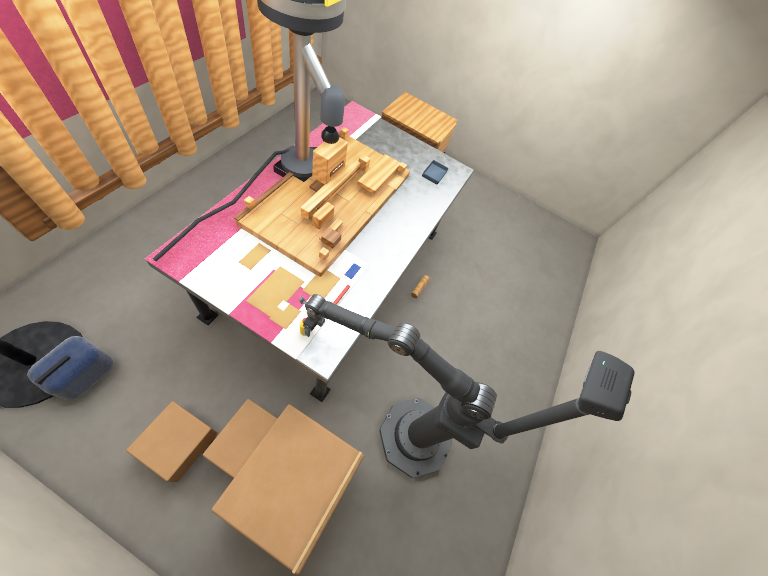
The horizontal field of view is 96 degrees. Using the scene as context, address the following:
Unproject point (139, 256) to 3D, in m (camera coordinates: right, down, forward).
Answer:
(-1.776, -0.229, 2.507)

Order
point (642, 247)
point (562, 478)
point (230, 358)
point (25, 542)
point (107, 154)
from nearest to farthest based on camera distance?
point (25, 542) < point (107, 154) < point (562, 478) < point (230, 358) < point (642, 247)

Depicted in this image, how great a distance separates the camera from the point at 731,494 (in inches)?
45.99

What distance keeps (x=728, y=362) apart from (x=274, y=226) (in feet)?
7.214

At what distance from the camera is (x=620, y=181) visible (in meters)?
3.120

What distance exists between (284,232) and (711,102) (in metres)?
3.104

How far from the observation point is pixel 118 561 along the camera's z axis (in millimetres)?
1575

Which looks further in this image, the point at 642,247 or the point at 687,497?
the point at 642,247

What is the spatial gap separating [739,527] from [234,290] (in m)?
2.110

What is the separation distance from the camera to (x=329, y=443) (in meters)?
1.760

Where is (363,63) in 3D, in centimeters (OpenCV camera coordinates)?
(-21.1, -231.0, 355.1)

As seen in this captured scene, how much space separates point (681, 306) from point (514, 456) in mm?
1350

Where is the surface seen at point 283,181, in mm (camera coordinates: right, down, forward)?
(-599, -635, 2058)

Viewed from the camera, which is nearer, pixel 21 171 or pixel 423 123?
pixel 21 171

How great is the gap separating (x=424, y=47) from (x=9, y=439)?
404.8 cm

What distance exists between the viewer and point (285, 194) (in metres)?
2.027

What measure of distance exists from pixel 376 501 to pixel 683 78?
3518mm

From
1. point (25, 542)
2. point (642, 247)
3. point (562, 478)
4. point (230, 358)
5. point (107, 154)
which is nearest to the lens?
point (25, 542)

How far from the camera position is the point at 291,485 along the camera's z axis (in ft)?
5.375

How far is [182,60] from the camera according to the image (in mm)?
1778

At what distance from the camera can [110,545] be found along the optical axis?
165.9cm

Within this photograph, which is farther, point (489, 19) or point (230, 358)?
point (489, 19)

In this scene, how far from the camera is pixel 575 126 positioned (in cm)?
299.1
